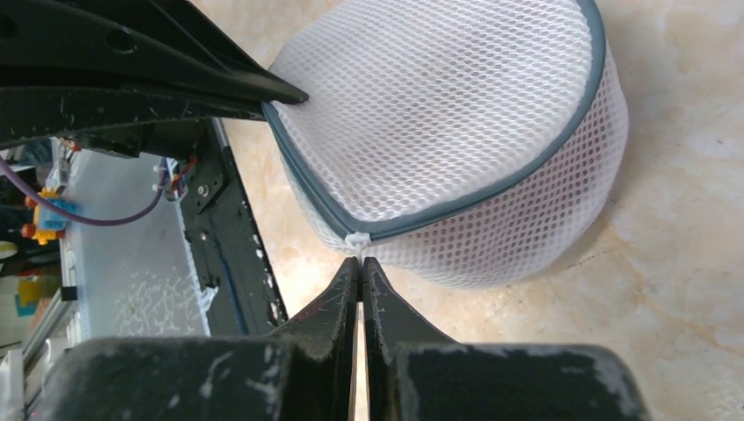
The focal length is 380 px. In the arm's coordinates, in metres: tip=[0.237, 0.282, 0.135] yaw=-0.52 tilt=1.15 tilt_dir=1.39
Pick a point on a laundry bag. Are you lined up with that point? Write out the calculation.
Laundry bag: pixel (450, 142)
Where the gripper would land if lowered vertically: (478, 270)
Offset right in the picture: about 0.031 m (measured in the arm's xy plane; from this camera angle, the point appears left of the landing spot)
Offset up in the picture: about 0.049 m
Picture right, in the arm's axes = (cos(yaw), sin(yaw)) = (cos(-0.52), sin(-0.52)) = (0.868, -0.497)
Picture up, in the arm's axes = (-sin(yaw), cos(yaw)) = (0.497, 0.868)
Move = offset right * picture right + offset up * picture up = 0.031 * (0.868, -0.497) + 0.049 * (0.497, 0.868) = (0.051, 0.027) m
Target = tip + move = (0.237, 0.282) + (0.051, 0.027) = (0.288, 0.309) m
Distance to move = sqrt(0.051^2 + 0.027^2) = 0.058 m
Lined up (within 0.02 m)? 0.058 >= 0.02, so no
